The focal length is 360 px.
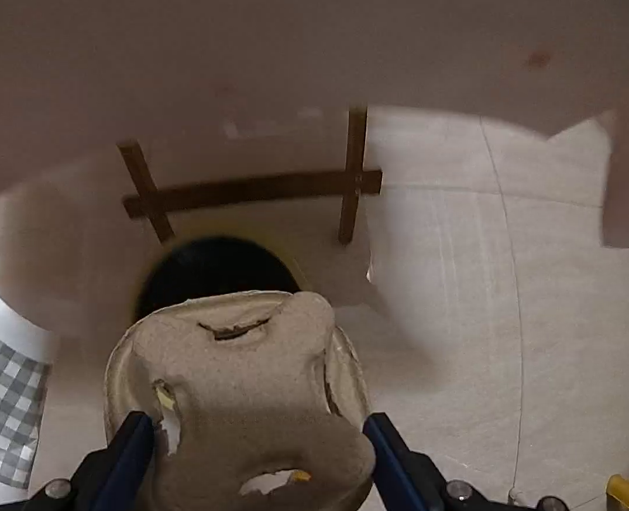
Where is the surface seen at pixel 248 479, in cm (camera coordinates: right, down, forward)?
(-1.6, 5.7, 7.8)

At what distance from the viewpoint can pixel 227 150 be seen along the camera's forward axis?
716 mm

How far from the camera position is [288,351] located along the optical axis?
3.77 inches

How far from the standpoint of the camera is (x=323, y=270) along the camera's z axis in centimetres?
65.4

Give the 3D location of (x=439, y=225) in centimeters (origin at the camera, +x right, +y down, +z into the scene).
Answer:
(24.8, -6.6, 68.5)

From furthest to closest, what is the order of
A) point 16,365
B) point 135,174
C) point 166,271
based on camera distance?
point 16,365 → point 135,174 → point 166,271

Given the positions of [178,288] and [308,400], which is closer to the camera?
[308,400]

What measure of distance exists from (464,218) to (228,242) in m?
0.495

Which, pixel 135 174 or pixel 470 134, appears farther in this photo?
pixel 470 134

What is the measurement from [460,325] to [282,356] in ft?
2.061

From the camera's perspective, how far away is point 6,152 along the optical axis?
121mm

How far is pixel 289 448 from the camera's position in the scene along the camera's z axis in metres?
0.082

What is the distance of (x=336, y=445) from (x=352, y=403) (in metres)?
0.020

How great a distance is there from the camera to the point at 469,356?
2.067 feet

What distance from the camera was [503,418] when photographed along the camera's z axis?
604 mm

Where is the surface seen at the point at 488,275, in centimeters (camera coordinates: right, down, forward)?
(35.5, 2.6, 66.8)

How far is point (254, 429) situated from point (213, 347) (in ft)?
0.083

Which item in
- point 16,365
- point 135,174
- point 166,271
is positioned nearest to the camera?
point 166,271

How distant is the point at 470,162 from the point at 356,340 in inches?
18.25

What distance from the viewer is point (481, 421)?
1.975 feet

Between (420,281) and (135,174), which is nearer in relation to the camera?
(135,174)

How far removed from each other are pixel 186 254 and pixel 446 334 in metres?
0.485

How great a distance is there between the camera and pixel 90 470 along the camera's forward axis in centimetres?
6.4
